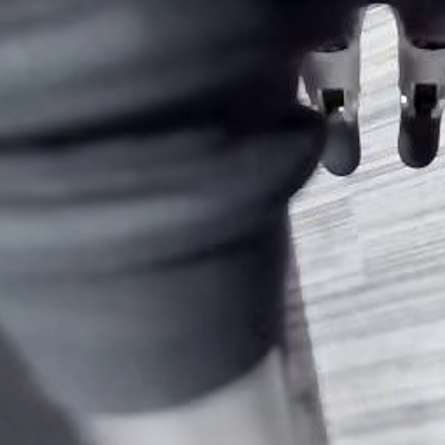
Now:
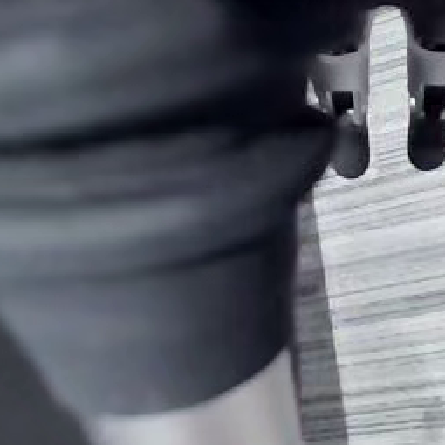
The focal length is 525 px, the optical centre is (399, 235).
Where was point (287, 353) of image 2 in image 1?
on the gripper
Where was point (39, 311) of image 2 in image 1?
on the gripper
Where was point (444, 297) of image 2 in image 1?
out of view
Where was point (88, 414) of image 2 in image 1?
on the gripper
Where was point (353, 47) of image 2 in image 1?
on the gripper
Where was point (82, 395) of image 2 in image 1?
on the gripper
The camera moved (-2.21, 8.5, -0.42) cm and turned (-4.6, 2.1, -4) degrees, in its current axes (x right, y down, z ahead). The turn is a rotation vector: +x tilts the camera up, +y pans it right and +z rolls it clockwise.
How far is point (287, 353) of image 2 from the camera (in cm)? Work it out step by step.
In image 1: it moves with the camera, so can't triangulate
Depth by eye ≈ 7.4 cm
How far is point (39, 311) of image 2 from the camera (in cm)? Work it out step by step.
In image 1: it moves with the camera, so can't triangulate
Depth by eye ≈ 5.7 cm
